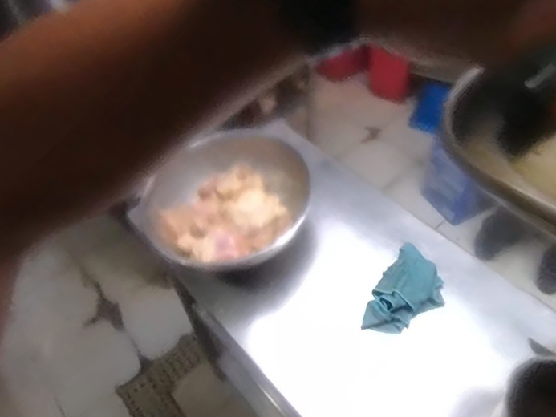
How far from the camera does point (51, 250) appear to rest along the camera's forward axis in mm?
1779

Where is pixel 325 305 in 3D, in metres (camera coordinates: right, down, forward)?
(0.123, 0.252, 1.191)

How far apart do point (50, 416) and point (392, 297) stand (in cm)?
148.4

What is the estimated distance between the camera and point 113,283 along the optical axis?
6.383 ft

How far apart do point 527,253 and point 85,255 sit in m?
1.736

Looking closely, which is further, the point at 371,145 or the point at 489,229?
the point at 371,145

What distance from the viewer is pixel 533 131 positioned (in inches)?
9.43

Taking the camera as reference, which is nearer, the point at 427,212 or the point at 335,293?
the point at 335,293

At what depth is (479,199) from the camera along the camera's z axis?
1868 millimetres

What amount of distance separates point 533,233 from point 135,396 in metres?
1.595

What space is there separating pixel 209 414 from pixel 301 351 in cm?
55.2

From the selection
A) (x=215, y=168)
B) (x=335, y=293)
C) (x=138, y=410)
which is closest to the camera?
(x=215, y=168)

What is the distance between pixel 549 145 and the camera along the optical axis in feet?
0.798

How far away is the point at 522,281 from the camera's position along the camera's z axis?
69.61 inches

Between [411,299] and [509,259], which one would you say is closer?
[411,299]

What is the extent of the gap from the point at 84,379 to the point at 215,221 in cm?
125.8

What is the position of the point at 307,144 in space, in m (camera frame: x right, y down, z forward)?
(0.069, -0.147, 1.059)

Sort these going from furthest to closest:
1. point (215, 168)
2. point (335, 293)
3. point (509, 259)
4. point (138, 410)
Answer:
point (509, 259) > point (138, 410) > point (335, 293) > point (215, 168)

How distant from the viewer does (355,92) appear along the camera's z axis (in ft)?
7.945

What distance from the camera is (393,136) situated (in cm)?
247.7

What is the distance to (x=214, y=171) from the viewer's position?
0.974 m

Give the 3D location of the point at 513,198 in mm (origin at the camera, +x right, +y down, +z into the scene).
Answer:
(100, -4, 195)

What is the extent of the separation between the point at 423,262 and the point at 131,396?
1272 mm
